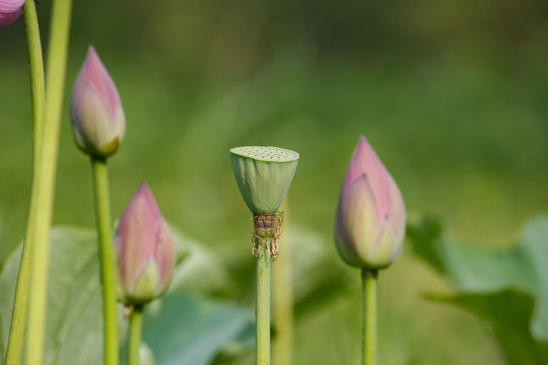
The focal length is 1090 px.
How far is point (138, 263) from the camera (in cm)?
104.7
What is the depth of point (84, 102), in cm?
98.9
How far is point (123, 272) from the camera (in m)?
1.051
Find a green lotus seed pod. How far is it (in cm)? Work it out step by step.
Position in the image: (263, 175)
Endpoints: (261, 147), (266, 213)
Span in the image = √((266 - 261)² + (213 - 147)²) = 66 px
True span ≈ 5.5 cm
Distance from the camera = focal length × true span / span in the image = 1090 × 5.5 / 66 = 90.8 cm
